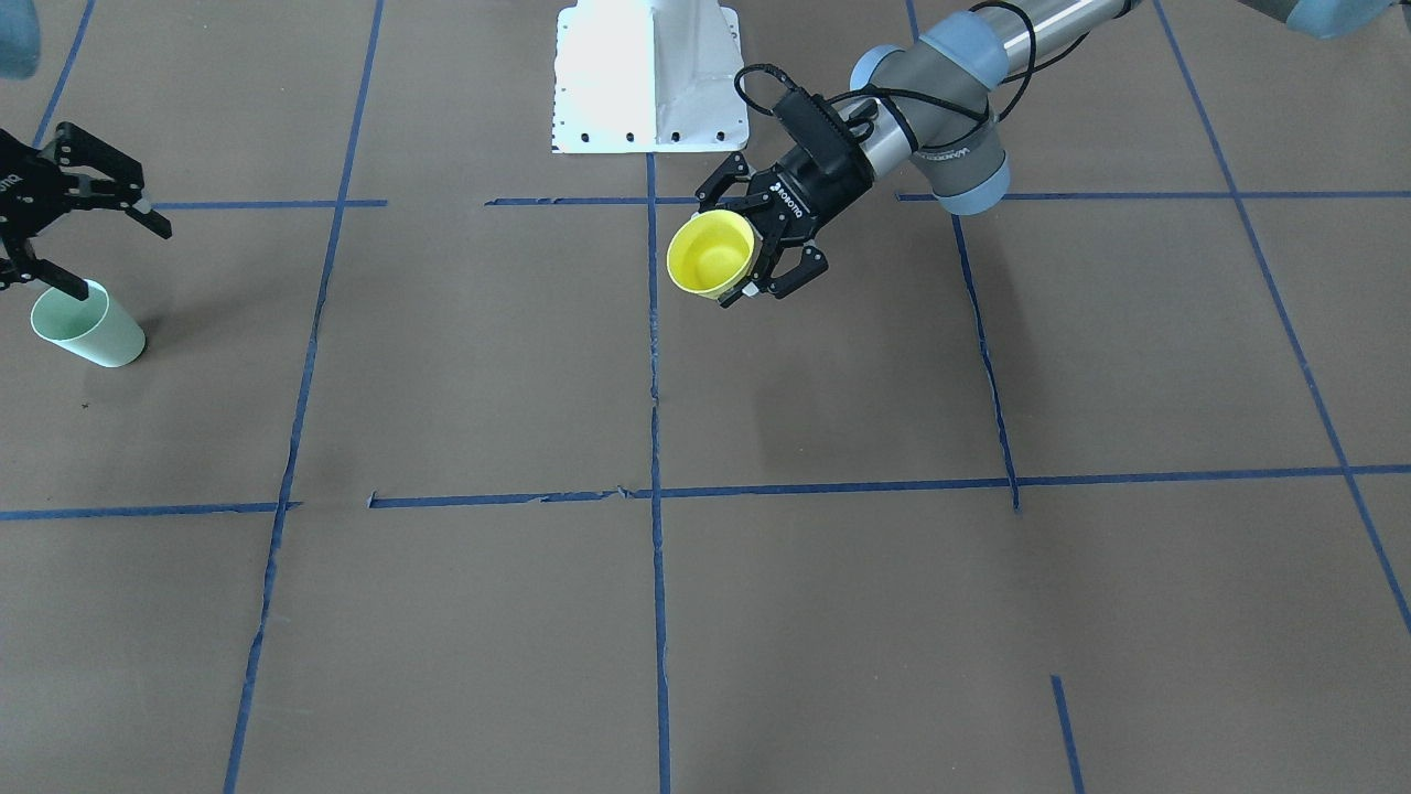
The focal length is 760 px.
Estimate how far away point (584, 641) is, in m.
0.772
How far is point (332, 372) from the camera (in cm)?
87.8
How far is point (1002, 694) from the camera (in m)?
0.759
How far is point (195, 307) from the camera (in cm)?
90.1
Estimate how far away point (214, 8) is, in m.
1.103
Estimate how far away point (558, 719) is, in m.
0.739
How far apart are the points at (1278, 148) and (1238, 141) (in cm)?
5.7
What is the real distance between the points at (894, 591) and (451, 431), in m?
0.516
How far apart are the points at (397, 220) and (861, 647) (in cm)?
75.7
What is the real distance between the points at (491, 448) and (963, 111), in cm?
58.7
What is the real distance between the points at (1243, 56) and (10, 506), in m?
1.714
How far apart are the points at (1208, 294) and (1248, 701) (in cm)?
49.3
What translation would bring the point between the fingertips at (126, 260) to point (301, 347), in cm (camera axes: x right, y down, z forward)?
2.6, 5.8, 23.3
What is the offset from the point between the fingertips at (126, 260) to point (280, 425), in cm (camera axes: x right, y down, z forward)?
2.2, 14.7, 19.6
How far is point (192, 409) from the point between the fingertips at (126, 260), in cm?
24.7
